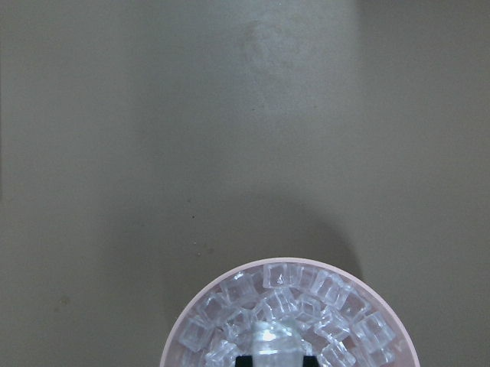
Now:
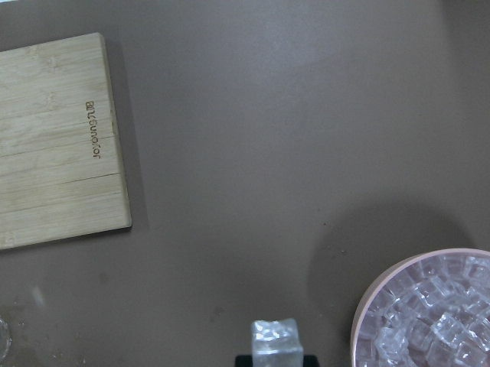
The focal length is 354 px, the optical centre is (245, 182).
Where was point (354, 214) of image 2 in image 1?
[227, 209]
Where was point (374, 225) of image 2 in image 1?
[247, 224]
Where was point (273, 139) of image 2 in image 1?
[150, 116]
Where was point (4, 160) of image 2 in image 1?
out of view
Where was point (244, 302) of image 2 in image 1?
[94, 293]
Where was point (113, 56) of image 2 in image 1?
out of view
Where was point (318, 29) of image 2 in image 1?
out of view
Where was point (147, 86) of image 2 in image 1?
[21, 42]
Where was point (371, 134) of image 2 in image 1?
[259, 123]
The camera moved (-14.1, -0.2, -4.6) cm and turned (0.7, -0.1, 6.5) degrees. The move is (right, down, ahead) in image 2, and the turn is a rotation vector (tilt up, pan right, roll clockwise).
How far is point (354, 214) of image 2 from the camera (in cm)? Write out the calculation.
In image 1: (227, 209)
Lens distortion: small
Corrected for the turn = (227, 209) rotated by (-0.7, 0.1, -6.5) degrees = (231, 215)
Shift in x = 231 - 354 = -123 px
Pixels from centre = 231 - 245 = -14 px
Depth = (focal length * move right - pixels from centre * move ahead) / shift = (354 * (-14.1) - (-14) * (-4.6)) / (-123) = (-4991.4 - 64.4) / (-123) = -5055.8 / (-123) = 41.1 cm
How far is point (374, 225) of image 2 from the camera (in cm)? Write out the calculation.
In image 1: (247, 224)
Lens distortion: small
Corrected for the turn = (247, 224) rotated by (-0.7, 0.1, -6.5) degrees = (253, 228)
Shift in x = 253 - 374 = -121 px
Pixels from centre = 253 - 245 = 8 px
Depth = (focal length * move right - pixels from centre * move ahead) / shift = (354 * (-14.1) - 8 * (-4.6)) / (-121) = (-4991.4 - (-36.8)) / (-121) = -4954.6 / (-121) = 40.9 cm
